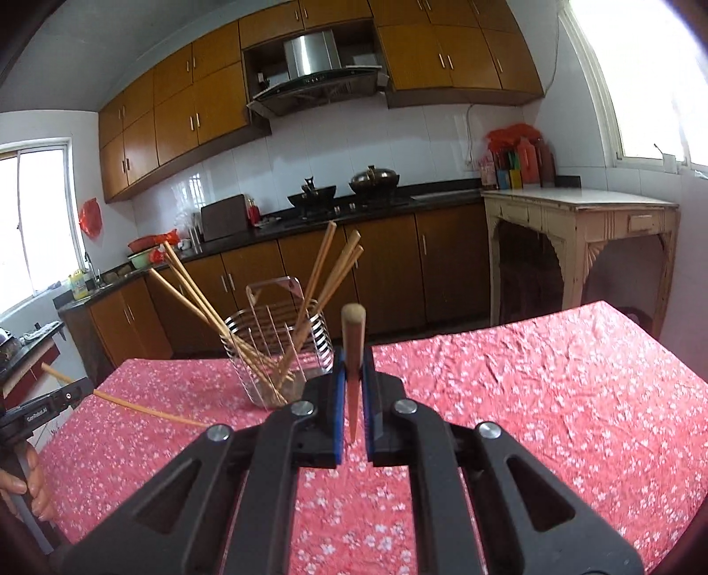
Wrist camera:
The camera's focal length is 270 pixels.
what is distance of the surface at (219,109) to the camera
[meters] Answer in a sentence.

It's roughly 1.32 m from the lens.

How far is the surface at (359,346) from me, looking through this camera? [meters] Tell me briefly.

0.10 m, roughly.

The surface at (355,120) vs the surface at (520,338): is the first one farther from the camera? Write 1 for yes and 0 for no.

1

